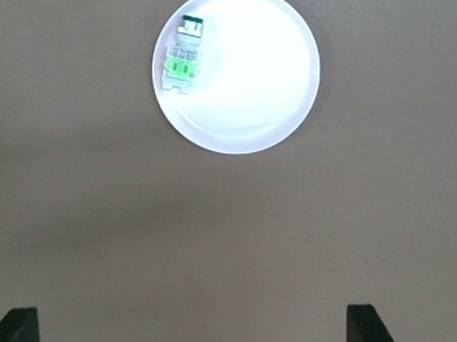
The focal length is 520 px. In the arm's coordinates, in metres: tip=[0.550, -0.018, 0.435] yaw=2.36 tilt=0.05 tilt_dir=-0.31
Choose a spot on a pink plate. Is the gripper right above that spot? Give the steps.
Pink plate: pixel (264, 90)
Where the gripper would land: (231, 125)
Offset right in the image ≈ 0.038 m
Offset up in the image ≈ 0.039 m
Image right, in the arm's axes = (cos(yaw), sin(yaw)) = (cos(2.36), sin(2.36)) = (-0.710, 0.704)
Image up, in the arm's axes = (-sin(yaw), cos(yaw)) = (-0.704, -0.710)
Move = offset right × image right + offset up × image up = 0.038 × (-0.710, 0.704) + 0.039 × (-0.704, -0.710) = (-0.054, -0.001) m
New position = tip + move = (0.550, -0.018) + (-0.054, -0.001) = (0.496, -0.019) m
Distance to move = √((-0.054)² + (-0.001)²) = 0.054 m
Lined up (within 0.02 m)? 0.054 ≥ 0.02, so no
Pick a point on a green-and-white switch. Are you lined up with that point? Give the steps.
Green-and-white switch: pixel (186, 53)
Where the gripper would land: (231, 125)
Offset right in the image ≈ -0.046 m
Offset up in the image ≈ 0.083 m
Image right, in the arm's axes = (cos(yaw), sin(yaw)) = (cos(2.36), sin(2.36)) = (-0.710, 0.704)
Image up, in the arm's axes = (-sin(yaw), cos(yaw)) = (-0.704, -0.710)
Move = offset right × image right + offset up × image up = -0.046 × (-0.710, 0.704) + 0.083 × (-0.704, -0.710) = (-0.026, -0.091) m
New position = tip + move = (0.550, -0.018) + (-0.026, -0.091) = (0.524, -0.109) m
Distance to move = √((-0.026)² + (-0.091)²) = 0.095 m
Lined up (within 0.02 m)? 0.095 ≥ 0.02, so no
